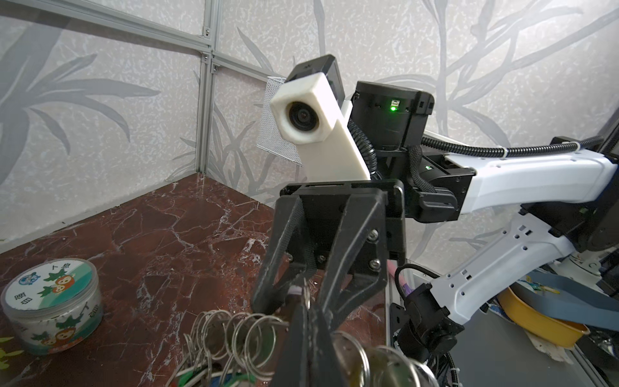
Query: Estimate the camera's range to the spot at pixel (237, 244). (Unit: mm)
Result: 561
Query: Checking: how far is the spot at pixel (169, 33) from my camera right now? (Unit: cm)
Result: 52.8
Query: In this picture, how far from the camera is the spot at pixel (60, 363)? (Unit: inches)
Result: 11.5
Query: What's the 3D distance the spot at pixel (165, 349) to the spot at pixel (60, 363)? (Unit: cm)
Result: 12.1
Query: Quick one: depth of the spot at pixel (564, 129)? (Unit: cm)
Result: 50.3
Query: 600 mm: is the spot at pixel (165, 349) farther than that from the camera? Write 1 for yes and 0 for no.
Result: 0
